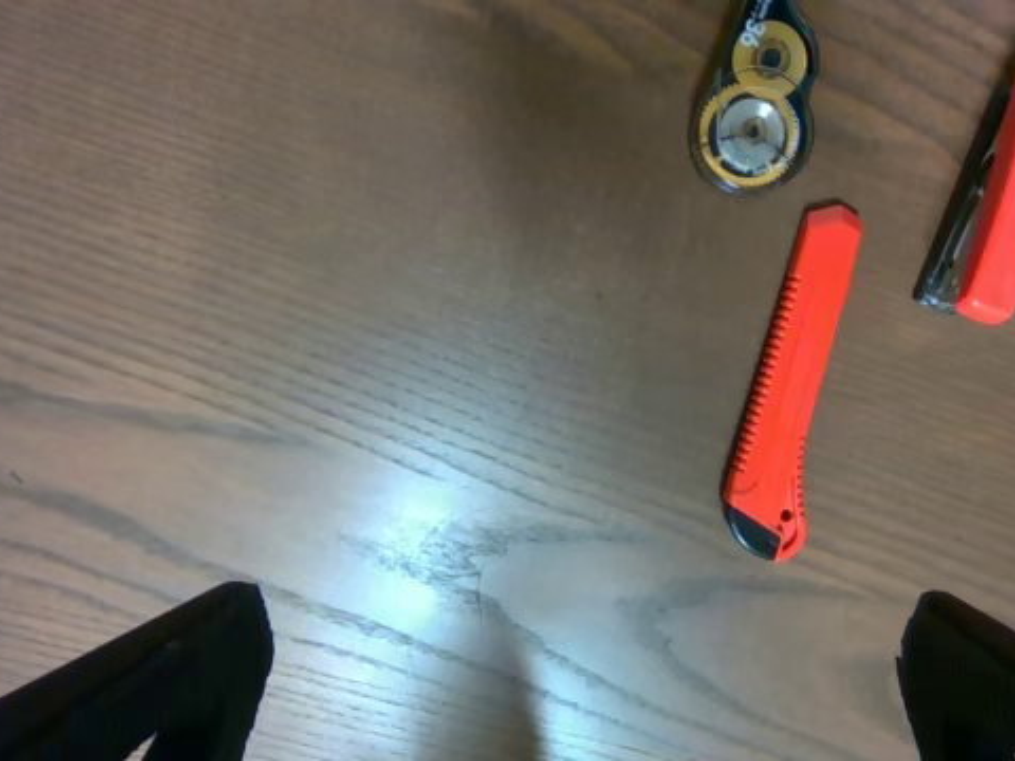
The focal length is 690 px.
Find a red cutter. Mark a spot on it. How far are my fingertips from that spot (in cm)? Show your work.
Where the fingertips would meet: at (574, 625), depth ≈ 9.5 cm
Red cutter: at (762, 489), depth ≈ 28.3 cm
Ahead = object depth - fingertip depth = 28.3 - 9.5 = 18.8 cm
Right of the fingertips ≈ 7.5 cm
Down from the fingertips ≈ 1.0 cm
Total distance = √(ahead² + right² + down²) = √(18.8² + 7.5² + 1.0²) = 20.3 cm
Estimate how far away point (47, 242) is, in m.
0.266
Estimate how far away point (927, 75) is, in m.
0.276
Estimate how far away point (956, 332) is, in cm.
29.3
